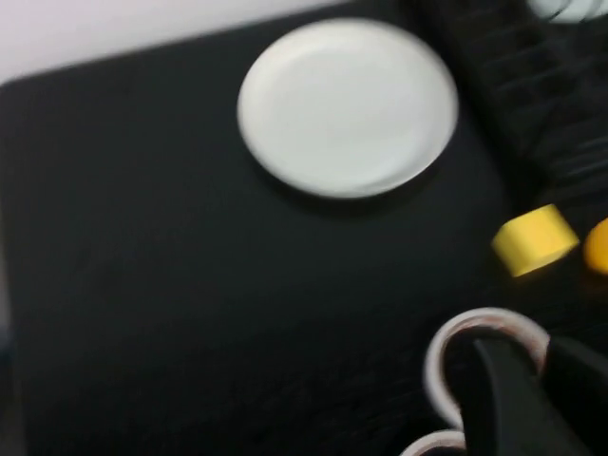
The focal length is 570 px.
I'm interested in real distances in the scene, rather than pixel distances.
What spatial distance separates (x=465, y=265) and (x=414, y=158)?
0.110 m

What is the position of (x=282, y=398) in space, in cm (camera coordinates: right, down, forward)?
(-1.3, 12.0, 42.3)

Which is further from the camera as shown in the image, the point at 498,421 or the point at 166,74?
the point at 166,74

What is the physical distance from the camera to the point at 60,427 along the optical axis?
421mm

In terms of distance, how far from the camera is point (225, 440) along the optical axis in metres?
0.412

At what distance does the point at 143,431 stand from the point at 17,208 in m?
0.229

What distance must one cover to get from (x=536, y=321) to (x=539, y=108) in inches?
7.64

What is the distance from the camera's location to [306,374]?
430 mm

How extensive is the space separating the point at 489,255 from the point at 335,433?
18.8 centimetres

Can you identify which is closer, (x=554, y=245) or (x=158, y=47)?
(x=554, y=245)

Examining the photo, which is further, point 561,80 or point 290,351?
point 561,80

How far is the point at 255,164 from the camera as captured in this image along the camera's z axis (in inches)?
20.23

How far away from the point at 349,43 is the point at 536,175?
0.730ft

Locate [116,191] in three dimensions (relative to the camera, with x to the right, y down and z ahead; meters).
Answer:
(-0.162, -0.039, 0.507)

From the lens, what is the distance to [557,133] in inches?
19.60

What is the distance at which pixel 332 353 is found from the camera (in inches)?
17.17

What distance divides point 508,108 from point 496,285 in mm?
161

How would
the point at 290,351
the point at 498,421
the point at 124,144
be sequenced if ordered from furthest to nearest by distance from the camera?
the point at 124,144 → the point at 290,351 → the point at 498,421

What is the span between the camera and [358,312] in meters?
0.449

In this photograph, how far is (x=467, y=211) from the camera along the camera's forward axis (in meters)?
0.485

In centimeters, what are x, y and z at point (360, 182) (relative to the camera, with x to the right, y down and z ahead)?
(5.3, -4.6, 50.4)

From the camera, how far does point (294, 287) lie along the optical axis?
46.1cm

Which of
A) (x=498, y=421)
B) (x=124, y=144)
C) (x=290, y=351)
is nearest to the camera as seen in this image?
(x=498, y=421)
